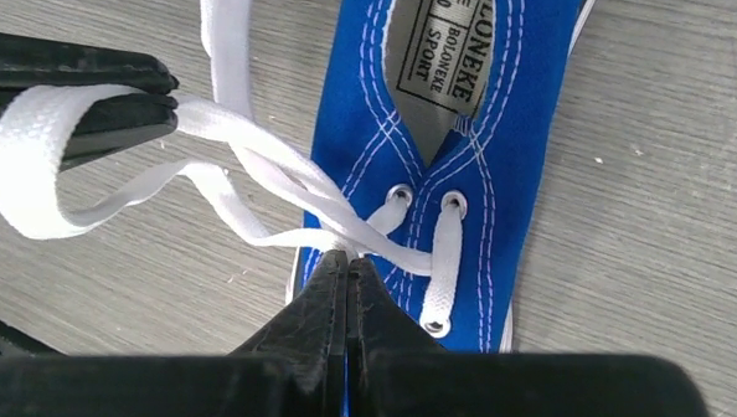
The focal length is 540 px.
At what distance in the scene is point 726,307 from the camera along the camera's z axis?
17.9cm

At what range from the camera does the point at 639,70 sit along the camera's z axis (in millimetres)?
161

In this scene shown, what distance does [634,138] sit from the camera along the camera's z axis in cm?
16.9

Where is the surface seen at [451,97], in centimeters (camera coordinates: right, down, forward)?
(2.6, -3.5, 16.9)

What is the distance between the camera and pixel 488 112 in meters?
0.125

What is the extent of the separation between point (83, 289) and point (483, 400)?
325 millimetres

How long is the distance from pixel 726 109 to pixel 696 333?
7.8cm

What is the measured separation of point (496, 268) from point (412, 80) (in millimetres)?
67

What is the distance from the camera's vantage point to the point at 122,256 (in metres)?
0.282

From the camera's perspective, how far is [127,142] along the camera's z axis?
0.349ft

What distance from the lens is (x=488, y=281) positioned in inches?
5.65

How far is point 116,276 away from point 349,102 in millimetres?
209

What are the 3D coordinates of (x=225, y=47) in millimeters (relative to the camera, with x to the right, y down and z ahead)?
(-38, -42, 141)

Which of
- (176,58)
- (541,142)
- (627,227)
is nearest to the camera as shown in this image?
(541,142)

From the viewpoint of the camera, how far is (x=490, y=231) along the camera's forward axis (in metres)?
0.141

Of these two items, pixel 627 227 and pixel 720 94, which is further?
pixel 627 227

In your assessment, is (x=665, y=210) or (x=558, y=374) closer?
(x=558, y=374)

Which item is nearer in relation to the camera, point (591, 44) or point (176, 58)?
point (591, 44)

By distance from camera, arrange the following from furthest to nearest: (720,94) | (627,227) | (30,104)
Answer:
(627,227), (720,94), (30,104)

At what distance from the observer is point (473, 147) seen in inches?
5.41

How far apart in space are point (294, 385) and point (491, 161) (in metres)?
0.103

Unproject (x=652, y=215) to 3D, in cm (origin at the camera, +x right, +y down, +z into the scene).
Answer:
(9.3, 0.2, 17.6)

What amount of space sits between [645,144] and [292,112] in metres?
0.125
